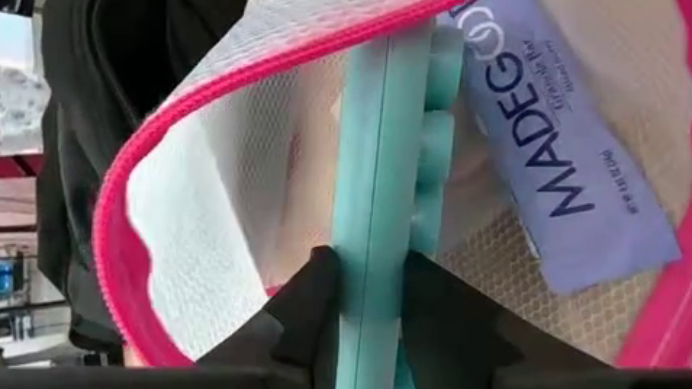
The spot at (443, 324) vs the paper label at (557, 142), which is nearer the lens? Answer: the spot at (443, 324)
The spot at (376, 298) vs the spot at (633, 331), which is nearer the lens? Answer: the spot at (376, 298)
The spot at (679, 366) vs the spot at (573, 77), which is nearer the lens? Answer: the spot at (679, 366)
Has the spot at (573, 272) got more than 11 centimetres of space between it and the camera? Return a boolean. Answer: true
